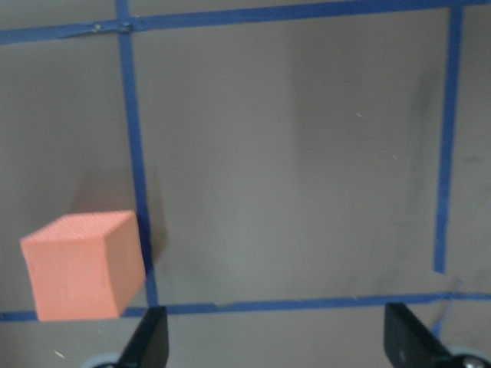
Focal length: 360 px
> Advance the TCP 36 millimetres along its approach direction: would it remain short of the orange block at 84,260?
Yes
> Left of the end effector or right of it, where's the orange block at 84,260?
left
